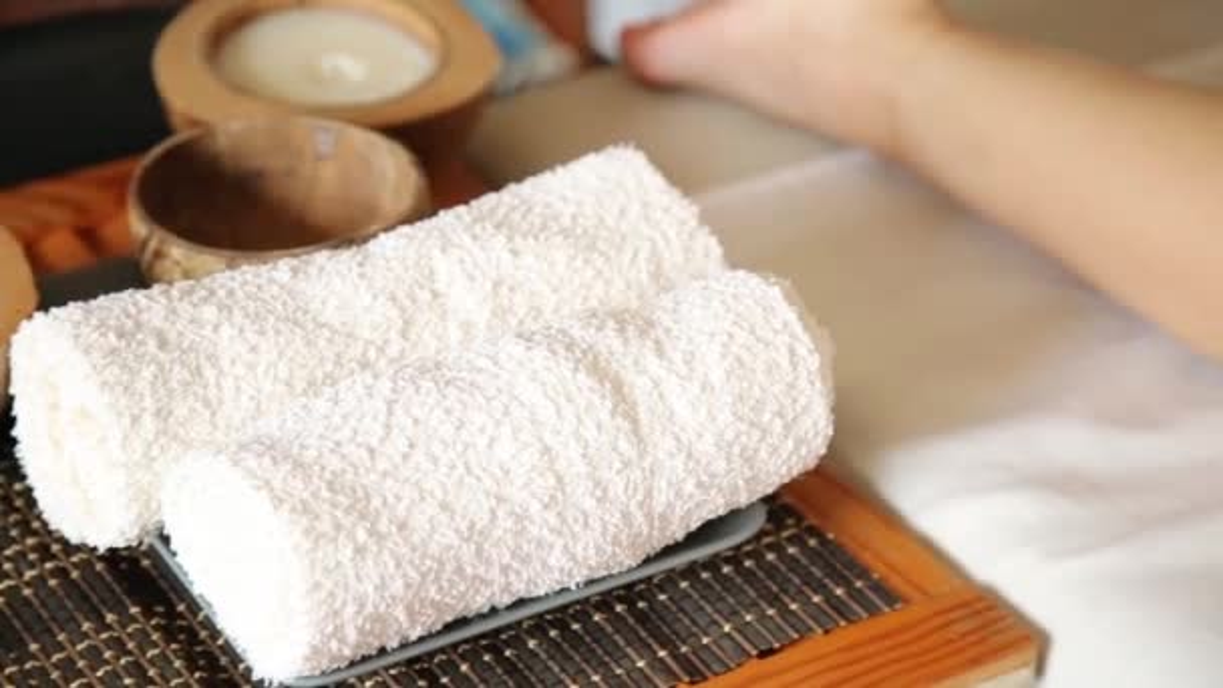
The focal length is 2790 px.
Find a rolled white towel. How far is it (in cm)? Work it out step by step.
Location: (326, 330)
Opposite edges: (19, 439), (682, 198)
Size in pixels = sqrt((682 - 19)**2 + (439 - 198)**2) = 705 px
Actual size ~ 22.6 cm
Depth = focal length * actual size / size in pixels = 2790 * 22.6 / 705 = 89.4 cm
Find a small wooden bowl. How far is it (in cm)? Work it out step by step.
Location: (266, 194)
Opposite edges: (129, 216), (419, 169)
Size in pixels = sqrt((419 - 129)**2 + (216 - 169)**2) = 294 px
Actual size ~ 10.6 cm
Depth = focal length * actual size / size in pixels = 2790 * 10.6 / 294 = 100.6 cm
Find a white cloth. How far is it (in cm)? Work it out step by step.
Location: (501, 471)
Opposite edges: (194, 580), (827, 351)
Size in pixels = sqrt((827 - 194)**2 + (580 - 351)**2) = 673 px
Actual size ~ 20.5 cm
Depth = focal length * actual size / size in pixels = 2790 * 20.5 / 673 = 85.0 cm
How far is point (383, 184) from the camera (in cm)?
100.2
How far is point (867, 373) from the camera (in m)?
1.035
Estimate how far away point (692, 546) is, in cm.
90.4
